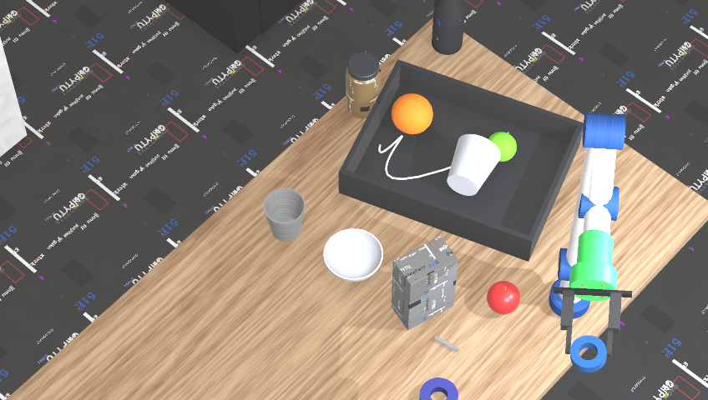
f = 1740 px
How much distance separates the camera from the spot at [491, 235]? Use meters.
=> 3.34
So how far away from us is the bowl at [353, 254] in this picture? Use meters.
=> 3.36
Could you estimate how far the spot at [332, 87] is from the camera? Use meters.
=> 4.72
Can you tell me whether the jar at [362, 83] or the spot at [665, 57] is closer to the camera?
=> jar at [362, 83]
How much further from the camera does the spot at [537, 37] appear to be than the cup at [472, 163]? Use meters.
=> 1.43
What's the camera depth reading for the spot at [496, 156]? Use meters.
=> 3.41
